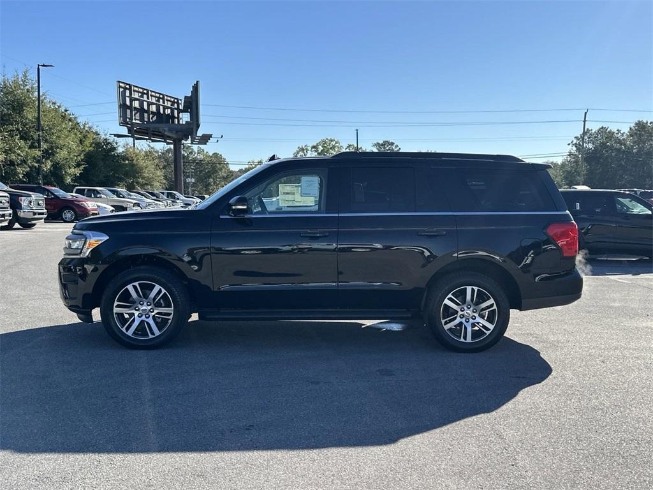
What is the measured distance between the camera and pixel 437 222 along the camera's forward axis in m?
5.43

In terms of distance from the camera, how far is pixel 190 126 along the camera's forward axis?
43656 mm

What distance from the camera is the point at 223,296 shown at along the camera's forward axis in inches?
212

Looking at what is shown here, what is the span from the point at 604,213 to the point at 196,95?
1449 inches

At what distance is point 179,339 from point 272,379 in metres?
1.67

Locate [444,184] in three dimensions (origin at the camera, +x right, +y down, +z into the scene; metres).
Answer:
(1.22, -0.62, 5.59)

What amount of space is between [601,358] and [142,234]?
185 inches

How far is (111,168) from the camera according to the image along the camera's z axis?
48.8 meters

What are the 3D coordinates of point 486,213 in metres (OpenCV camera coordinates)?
(1.64, -0.32, 5.52)

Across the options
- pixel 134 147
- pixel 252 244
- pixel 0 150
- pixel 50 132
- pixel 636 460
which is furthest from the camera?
pixel 134 147

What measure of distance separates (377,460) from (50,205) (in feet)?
83.1

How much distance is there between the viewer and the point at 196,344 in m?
5.71

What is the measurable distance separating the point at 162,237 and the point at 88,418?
1967 mm

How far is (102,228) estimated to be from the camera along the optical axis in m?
5.38

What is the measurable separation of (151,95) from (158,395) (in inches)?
1761

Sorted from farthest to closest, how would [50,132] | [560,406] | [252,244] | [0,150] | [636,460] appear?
[50,132], [0,150], [252,244], [560,406], [636,460]

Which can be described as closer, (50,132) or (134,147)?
(50,132)

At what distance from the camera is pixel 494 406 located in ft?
13.6

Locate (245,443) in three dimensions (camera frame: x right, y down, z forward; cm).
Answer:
(-53, 129, 351)

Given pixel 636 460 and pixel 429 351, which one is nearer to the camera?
pixel 636 460

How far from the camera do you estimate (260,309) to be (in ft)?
17.8

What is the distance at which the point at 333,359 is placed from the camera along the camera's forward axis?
5273 mm

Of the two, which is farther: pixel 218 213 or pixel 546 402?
pixel 218 213
